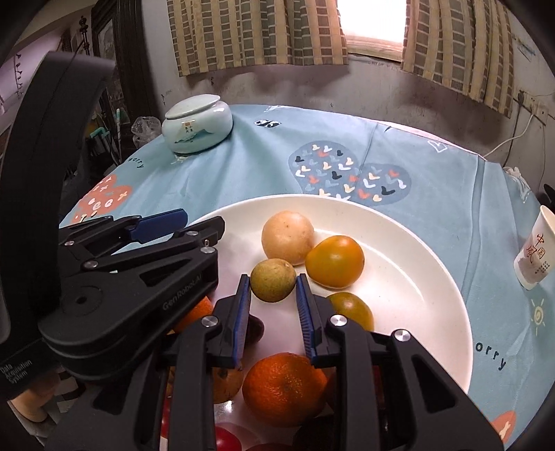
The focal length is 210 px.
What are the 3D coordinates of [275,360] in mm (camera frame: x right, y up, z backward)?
(0, -70, -95)

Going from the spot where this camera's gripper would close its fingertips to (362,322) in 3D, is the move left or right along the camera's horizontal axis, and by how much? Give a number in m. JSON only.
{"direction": "right", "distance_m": 0.048}

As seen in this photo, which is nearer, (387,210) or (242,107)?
(387,210)

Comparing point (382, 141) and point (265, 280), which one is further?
point (382, 141)

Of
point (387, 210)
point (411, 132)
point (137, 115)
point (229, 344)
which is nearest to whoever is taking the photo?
point (229, 344)

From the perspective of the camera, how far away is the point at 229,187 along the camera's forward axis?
0.256 meters

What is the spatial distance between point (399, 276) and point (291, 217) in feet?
0.329

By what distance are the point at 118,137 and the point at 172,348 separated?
5.676ft

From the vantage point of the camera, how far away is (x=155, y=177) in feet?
0.992

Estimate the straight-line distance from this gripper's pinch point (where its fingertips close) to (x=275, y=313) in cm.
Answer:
3.4

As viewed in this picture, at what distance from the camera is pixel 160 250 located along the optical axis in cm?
9.0

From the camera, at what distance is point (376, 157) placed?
10.61 inches

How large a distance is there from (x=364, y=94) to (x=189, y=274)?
35.83 inches

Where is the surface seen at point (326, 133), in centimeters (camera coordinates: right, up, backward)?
(8.6, 15.5, -32.6)

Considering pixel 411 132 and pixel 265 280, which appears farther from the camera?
pixel 411 132

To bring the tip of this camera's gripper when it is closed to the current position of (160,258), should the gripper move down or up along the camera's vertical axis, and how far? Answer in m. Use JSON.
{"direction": "up", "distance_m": 0.021}

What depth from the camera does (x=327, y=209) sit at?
181 millimetres

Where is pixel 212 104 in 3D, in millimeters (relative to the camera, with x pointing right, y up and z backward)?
(-109, 211, -315)

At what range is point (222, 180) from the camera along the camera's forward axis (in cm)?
26.7

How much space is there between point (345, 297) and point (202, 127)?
1.078 ft

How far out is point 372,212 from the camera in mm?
167

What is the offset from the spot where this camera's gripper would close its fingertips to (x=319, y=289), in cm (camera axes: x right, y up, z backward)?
(3.2, -1.1, -2.3)

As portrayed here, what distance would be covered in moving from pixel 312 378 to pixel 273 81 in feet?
3.396

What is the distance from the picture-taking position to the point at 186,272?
2.97 inches

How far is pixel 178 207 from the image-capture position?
0.246 meters

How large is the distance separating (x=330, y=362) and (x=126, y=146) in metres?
1.743

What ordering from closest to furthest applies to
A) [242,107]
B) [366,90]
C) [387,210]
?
[387,210] < [242,107] < [366,90]
